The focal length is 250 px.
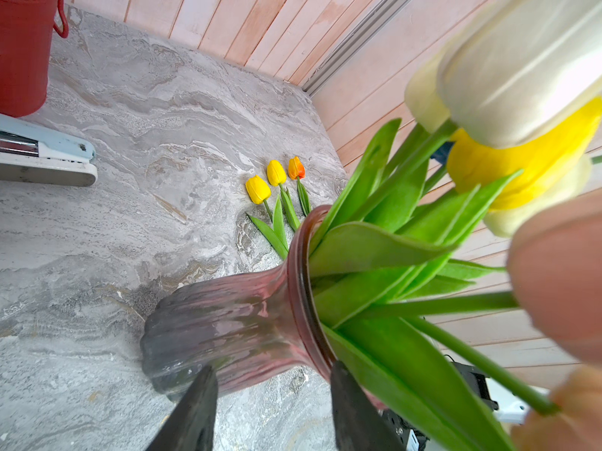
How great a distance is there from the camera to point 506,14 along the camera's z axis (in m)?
0.070

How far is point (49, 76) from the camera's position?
9.77 inches

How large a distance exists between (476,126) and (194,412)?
0.110 meters

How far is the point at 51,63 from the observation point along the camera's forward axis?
0.835 feet

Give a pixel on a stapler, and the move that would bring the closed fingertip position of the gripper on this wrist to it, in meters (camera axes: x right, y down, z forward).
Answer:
[9,144], offset (-0.229, -0.116, 0.091)

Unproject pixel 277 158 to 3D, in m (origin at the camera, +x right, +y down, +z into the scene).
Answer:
(-0.053, -0.131, 0.529)

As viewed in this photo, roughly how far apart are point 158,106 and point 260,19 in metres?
0.300

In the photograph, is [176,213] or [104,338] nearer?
[104,338]

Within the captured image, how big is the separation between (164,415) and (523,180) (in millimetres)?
299

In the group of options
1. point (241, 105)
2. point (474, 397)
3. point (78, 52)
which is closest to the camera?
point (474, 397)

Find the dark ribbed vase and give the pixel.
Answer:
(228,324)

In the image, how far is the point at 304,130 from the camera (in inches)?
26.49

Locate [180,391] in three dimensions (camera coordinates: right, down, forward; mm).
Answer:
(-105, 135, 206)

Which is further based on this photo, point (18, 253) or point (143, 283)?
point (143, 283)

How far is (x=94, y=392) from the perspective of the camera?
0.623ft

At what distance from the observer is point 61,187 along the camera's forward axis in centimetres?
22.1

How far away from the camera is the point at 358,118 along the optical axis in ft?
2.528

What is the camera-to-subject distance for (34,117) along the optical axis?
0.224 metres

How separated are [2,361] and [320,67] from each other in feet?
2.735
